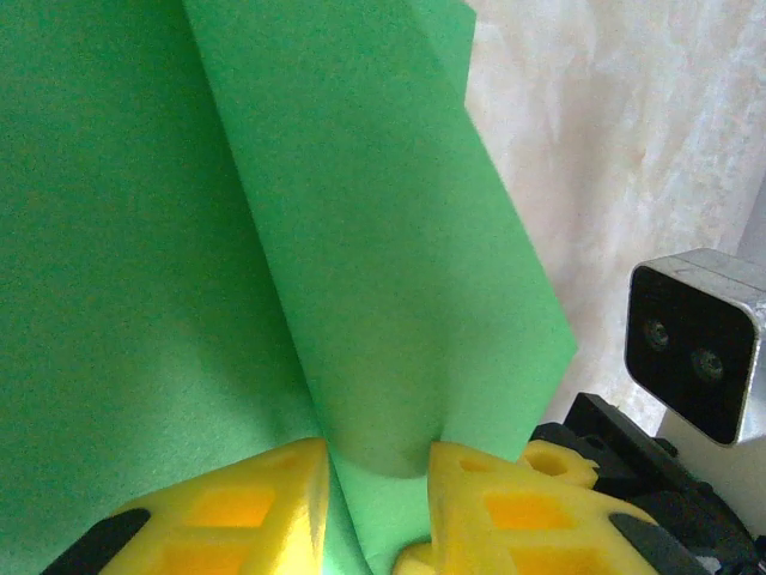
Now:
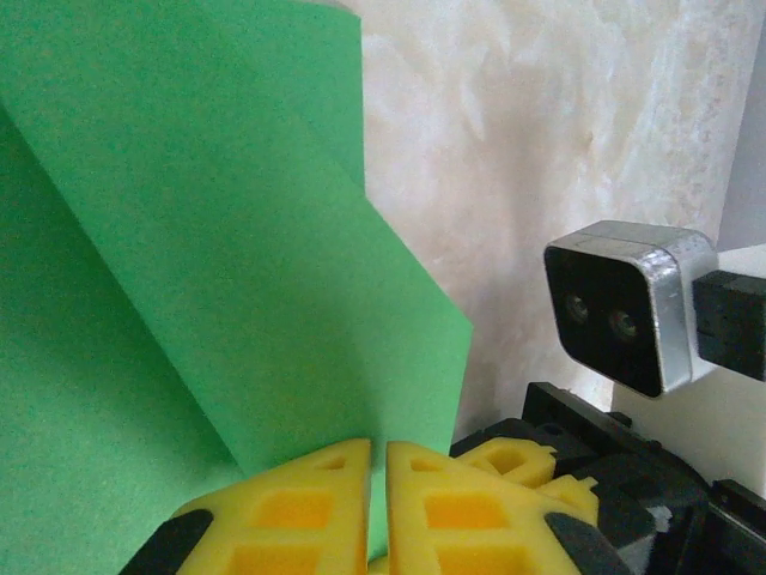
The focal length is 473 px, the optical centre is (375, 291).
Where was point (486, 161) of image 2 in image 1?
[557, 159]
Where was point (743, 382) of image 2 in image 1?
out of view
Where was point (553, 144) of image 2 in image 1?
[612, 154]
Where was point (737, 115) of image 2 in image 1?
[764, 156]
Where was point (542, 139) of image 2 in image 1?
[604, 147]
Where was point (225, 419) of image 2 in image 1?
[327, 360]
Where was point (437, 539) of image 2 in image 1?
on the gripper
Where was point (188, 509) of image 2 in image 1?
on the gripper
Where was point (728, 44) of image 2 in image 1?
out of view
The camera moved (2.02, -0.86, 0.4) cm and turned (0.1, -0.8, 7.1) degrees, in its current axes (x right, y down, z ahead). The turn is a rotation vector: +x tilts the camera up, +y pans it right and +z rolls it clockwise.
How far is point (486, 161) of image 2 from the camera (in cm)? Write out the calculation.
Match in image 1: (557, 159)
Lens distortion: small
Corrected for the turn = (557, 159) rotated by (-0.1, 0.8, -7.1) degrees = (547, 137)
Shift in x = 547 − 486 = 61 px
Pixels from centre = 547 − 375 = 172 px
Depth = (focal length × move right − pixels from centre × move ahead) ÷ shift = (473 × 2.02 − 172 × 0.4) ÷ 61 = (955.46 − 68.8) ÷ 61 = 886.66 ÷ 61 = 14.5 cm
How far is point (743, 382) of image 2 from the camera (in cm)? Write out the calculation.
Match in image 1: out of view, so can't triangulate
Depth ≈ 12.2 cm
